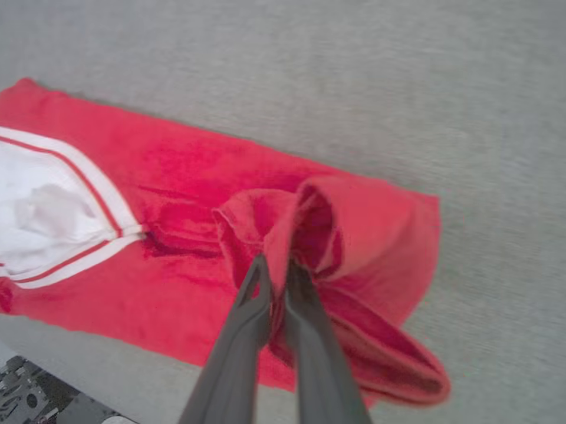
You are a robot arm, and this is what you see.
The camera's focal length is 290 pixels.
the spot at [130, 90] range from camera: 0.208 metres
the garment located at [162, 277] camera distance: 0.192 metres
the spot at [49, 87] range from camera: 0.223 metres
point-to-point distance the spot at [487, 15]–the garment located at [162, 277]: 0.265 metres
the spot at [530, 164] observed depth: 0.165 metres
the spot at [487, 15] range from camera: 0.179 metres
depth at the spot at [447, 334]: 0.166 metres
